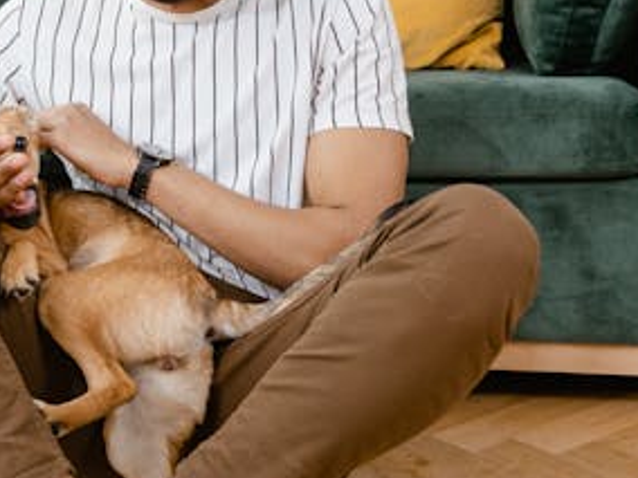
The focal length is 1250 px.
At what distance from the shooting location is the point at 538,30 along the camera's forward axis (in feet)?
6.90

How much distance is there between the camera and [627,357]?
6.63 feet

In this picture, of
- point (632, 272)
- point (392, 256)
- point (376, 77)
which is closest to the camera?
point (392, 256)

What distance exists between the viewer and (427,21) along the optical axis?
7.30ft

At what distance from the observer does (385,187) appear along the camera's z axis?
1427mm

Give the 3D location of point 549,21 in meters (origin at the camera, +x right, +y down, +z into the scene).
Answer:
(0.38, -0.36, 2.09)

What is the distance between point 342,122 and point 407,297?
32cm

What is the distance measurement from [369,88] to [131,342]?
1.30 feet

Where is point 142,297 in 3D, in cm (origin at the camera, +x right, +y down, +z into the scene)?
(-19, 6, 135)

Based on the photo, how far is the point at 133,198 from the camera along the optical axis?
142cm

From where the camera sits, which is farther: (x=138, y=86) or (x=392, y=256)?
(x=138, y=86)

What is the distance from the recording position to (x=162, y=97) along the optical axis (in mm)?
1471

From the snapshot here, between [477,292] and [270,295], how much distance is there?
353 millimetres

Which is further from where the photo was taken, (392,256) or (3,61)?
(3,61)

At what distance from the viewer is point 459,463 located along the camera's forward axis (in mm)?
1810

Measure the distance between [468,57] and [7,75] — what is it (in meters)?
0.98

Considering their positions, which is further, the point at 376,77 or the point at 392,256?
the point at 376,77

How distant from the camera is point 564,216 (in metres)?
1.96

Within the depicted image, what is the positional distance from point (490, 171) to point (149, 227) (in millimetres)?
694

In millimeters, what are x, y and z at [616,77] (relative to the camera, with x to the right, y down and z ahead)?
(499, -273, 2117)

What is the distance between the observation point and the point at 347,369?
116 cm

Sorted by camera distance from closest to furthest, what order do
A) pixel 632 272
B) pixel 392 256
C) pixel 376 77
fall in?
pixel 392 256 < pixel 376 77 < pixel 632 272

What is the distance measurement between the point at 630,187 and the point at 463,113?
0.28 meters
